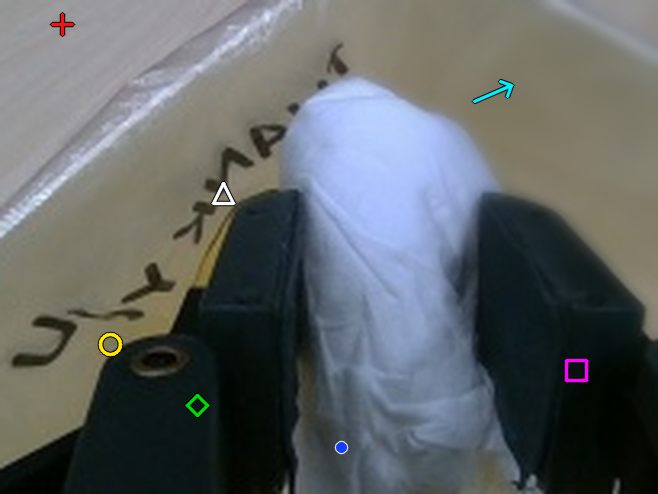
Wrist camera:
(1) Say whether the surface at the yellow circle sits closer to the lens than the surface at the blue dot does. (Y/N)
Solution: N
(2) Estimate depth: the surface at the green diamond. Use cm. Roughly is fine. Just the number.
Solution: 7
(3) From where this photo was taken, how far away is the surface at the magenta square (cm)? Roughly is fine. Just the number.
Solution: 8
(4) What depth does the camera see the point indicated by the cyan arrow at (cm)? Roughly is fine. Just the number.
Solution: 18
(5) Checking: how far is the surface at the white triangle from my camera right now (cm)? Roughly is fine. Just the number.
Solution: 18
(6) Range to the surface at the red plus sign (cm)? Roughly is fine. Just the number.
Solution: 35
